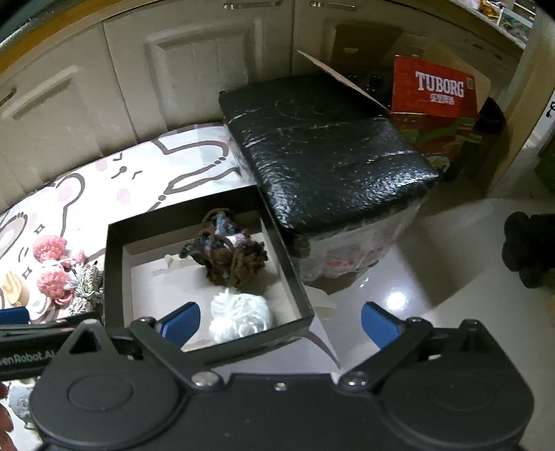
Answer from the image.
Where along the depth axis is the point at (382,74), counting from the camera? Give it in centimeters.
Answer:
49.9
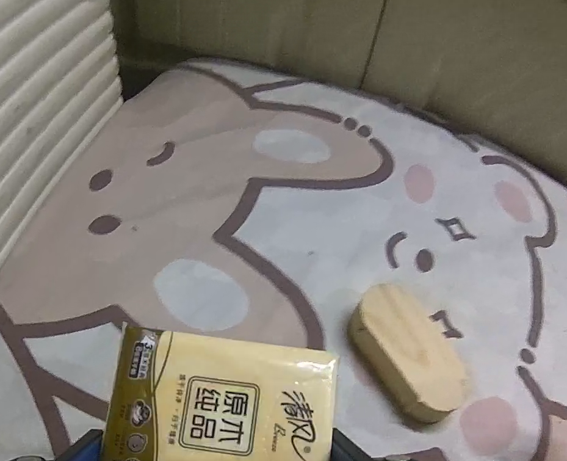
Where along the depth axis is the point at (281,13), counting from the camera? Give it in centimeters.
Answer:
42.4
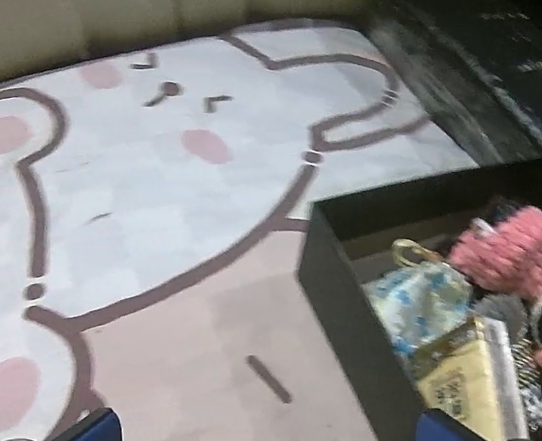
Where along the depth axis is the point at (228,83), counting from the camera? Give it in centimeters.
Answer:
44.8
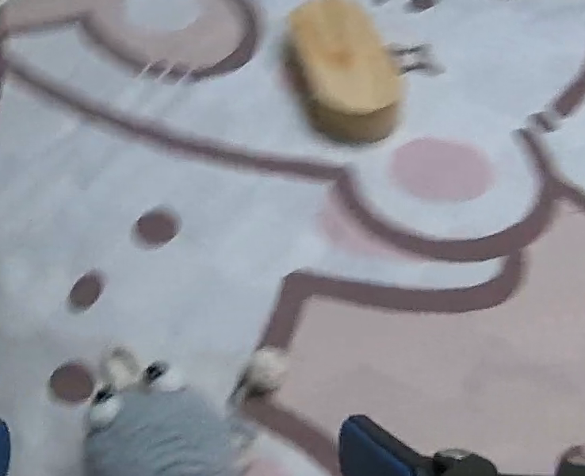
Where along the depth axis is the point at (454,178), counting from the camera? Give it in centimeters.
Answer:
27.7
